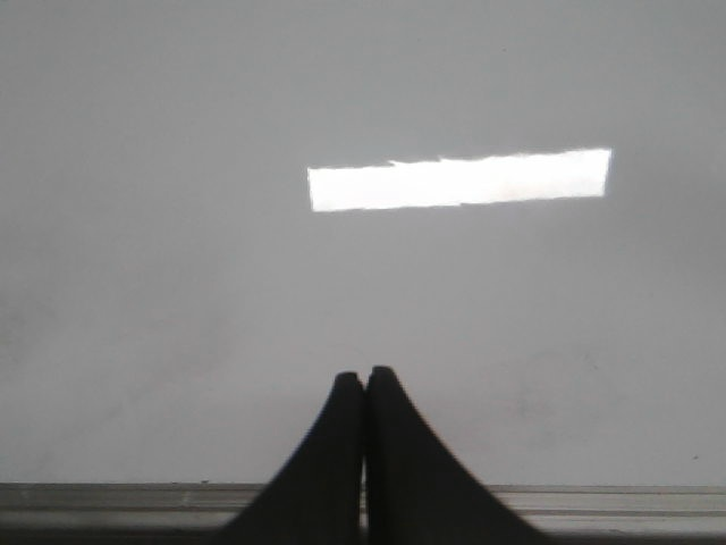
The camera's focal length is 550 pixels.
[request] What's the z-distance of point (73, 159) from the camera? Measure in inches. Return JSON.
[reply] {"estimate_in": 12.1}
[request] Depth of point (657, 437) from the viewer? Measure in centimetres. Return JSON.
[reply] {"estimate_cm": 23.7}
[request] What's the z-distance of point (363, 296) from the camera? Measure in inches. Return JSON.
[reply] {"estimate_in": 10.6}
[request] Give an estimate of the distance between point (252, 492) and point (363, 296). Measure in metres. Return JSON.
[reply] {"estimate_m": 0.099}
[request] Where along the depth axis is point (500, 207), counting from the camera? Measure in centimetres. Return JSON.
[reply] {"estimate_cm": 27.8}
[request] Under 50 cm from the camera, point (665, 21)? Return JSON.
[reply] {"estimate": true}
